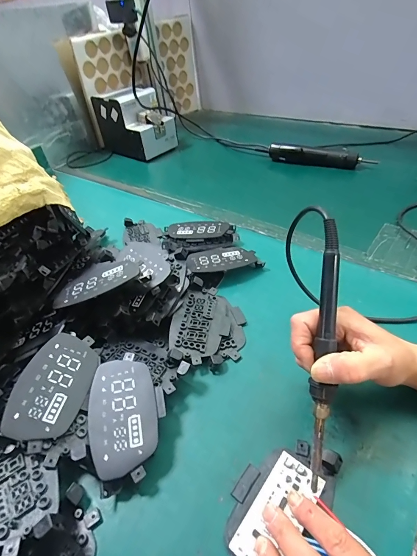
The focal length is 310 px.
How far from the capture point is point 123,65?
0.89 meters

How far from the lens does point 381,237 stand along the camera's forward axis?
496 mm

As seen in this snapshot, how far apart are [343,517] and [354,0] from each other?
47.89 inches

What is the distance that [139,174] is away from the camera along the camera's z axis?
79.2cm

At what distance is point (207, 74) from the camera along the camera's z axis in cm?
111.6

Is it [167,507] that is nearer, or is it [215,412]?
[167,507]

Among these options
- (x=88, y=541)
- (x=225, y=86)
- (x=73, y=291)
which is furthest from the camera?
(x=225, y=86)

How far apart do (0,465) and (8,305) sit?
163 mm

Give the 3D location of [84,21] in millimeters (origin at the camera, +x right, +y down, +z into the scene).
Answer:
(-336, -692, 832)

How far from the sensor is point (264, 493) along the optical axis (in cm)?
25.2

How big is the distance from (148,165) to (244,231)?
16.83 inches

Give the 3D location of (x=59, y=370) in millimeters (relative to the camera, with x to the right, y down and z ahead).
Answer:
(-149, 93, 310)

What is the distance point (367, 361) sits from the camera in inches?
8.99

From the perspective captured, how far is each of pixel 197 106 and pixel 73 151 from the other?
0.51 meters

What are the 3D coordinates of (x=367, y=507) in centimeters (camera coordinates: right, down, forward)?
(12.5, 18.0, 24.5)

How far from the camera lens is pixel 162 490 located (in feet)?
0.87

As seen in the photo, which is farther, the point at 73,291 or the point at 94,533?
the point at 73,291

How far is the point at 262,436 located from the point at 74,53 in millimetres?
961

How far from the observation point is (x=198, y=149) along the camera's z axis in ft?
2.87

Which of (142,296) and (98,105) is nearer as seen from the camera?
(142,296)

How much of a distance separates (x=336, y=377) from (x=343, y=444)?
9.4 centimetres

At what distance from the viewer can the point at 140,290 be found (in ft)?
1.26

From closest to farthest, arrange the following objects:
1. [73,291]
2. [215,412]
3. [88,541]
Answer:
[88,541]
[215,412]
[73,291]
